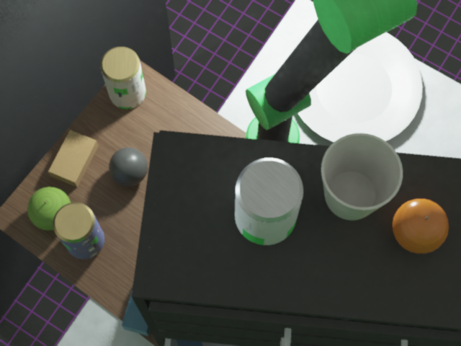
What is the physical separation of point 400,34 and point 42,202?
1377 mm

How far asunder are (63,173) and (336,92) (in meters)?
0.506

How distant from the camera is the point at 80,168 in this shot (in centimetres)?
150.2

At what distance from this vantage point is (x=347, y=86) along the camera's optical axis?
1.581 m

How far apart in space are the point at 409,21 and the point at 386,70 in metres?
0.961

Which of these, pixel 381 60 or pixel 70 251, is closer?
pixel 70 251

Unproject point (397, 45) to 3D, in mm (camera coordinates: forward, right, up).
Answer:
(1591, 304, 232)

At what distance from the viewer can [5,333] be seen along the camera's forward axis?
2.206 m

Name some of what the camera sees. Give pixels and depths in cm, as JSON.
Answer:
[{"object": "ball", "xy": [128, 166], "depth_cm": 146.4}, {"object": "cup", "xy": [360, 175], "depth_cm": 107.3}]

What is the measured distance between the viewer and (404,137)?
155.4 centimetres

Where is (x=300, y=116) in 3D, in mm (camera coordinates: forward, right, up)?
(1544, 124, 100)

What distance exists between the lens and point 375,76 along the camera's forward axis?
1.587 m

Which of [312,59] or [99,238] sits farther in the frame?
[99,238]

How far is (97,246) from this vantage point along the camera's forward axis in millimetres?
1446

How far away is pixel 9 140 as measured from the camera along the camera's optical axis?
1.690 metres

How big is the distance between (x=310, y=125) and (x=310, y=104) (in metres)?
0.184

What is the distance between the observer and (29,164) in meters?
1.846
